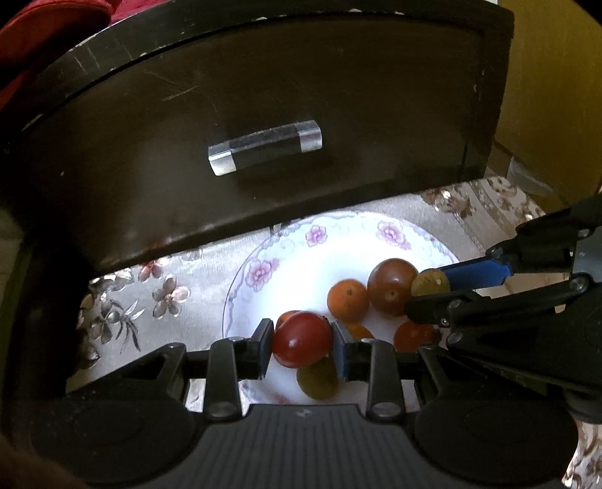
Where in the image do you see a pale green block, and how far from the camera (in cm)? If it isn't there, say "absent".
absent

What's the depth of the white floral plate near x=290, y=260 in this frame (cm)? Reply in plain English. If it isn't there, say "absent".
Estimated at 23.4 cm.

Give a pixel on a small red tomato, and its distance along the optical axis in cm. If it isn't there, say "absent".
x=414, y=335, 16.8 cm

